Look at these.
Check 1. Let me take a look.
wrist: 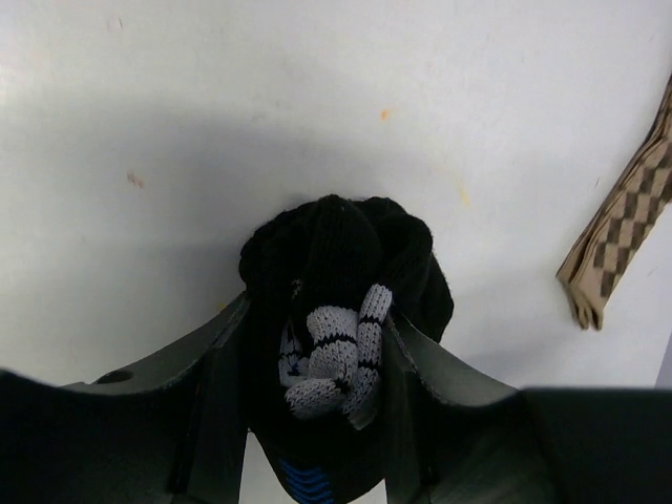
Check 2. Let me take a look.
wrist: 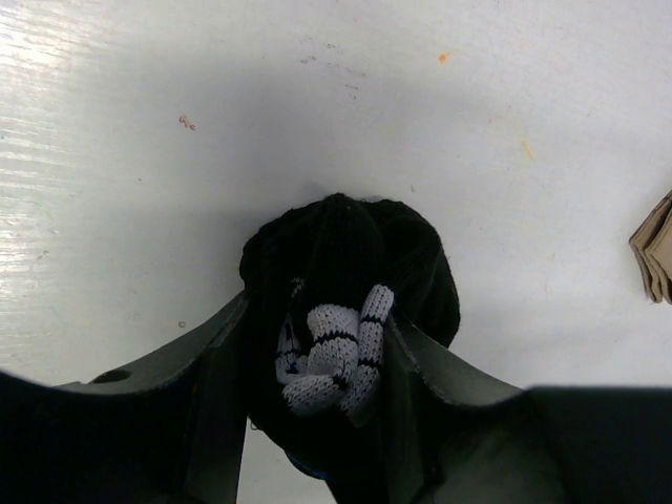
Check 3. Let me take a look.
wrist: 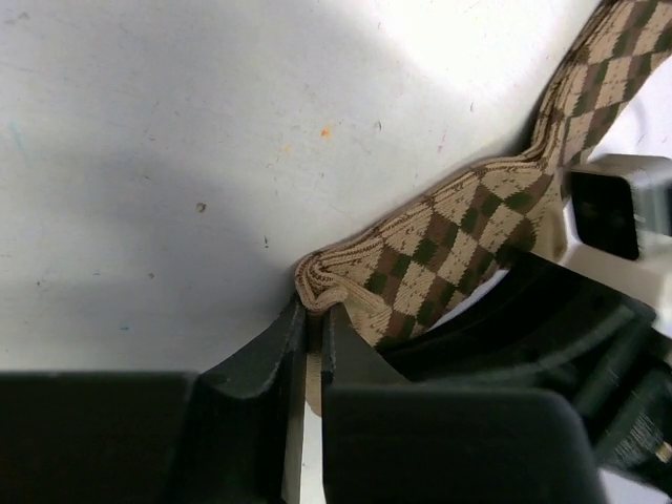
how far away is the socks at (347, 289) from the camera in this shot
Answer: 0.15 metres.
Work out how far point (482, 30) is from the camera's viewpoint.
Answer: The depth is 0.15 metres.
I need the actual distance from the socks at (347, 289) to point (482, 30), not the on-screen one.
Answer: I'd say 0.10 metres.
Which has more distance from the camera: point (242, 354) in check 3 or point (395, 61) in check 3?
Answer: Point (395, 61) in check 3 is deeper.
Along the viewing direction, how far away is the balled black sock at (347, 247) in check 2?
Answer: It's roughly 0.13 metres from the lens.
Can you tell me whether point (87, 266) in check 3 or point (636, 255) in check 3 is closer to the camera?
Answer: I'd say point (87, 266) in check 3.
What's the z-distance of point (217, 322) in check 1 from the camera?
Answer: The depth is 0.11 metres.
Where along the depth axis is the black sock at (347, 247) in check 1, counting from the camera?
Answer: Somewhere near 0.13 metres.
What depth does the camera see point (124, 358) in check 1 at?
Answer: Roughly 0.14 metres from the viewpoint.
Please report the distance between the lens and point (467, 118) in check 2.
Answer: Close to 0.19 metres.
